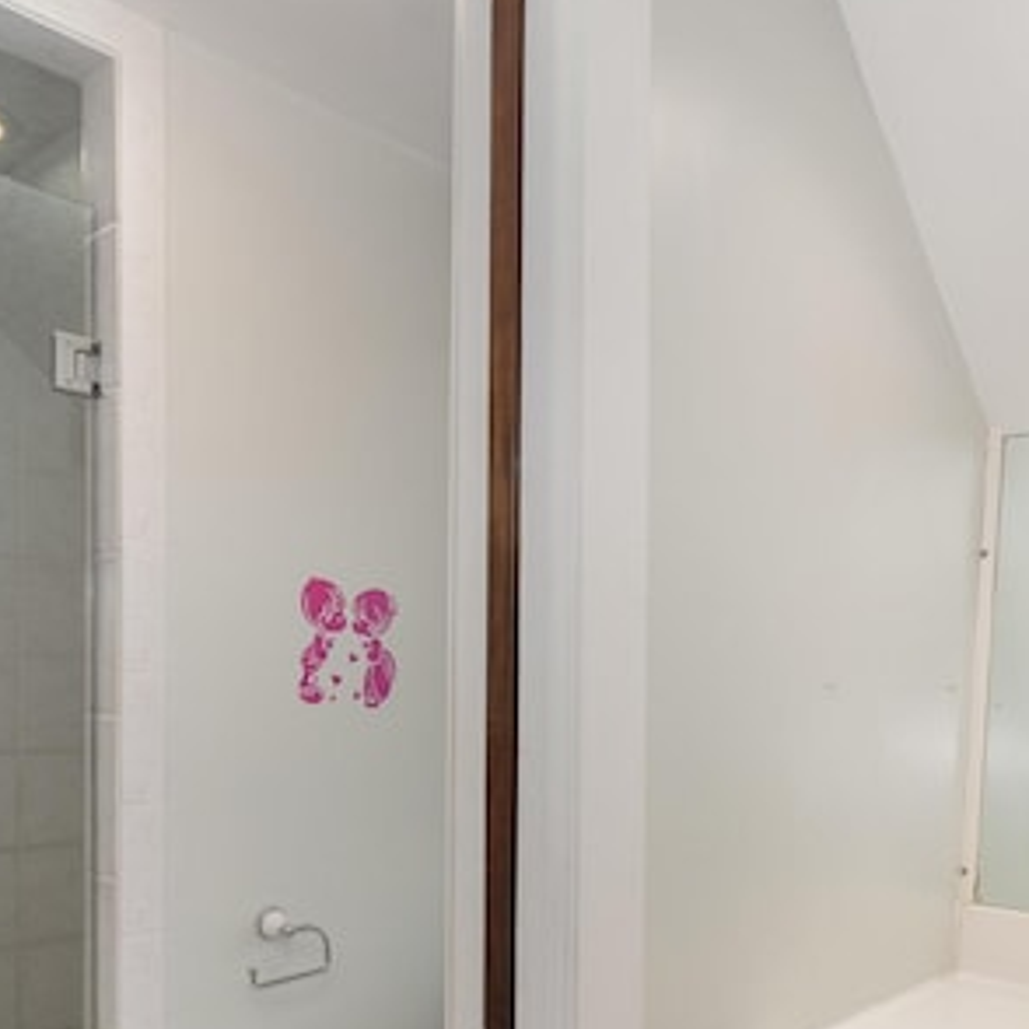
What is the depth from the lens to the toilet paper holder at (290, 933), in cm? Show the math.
Edges: (248, 967), (332, 967)
True span across the line of sight: about 15.6 cm
Apparent span = 332 - 248 = 84 px
Focal length: about 990 px
Distance from the camera = focal length * true span / apparent span = 990 * 15.6 / 84 = 183.9 cm
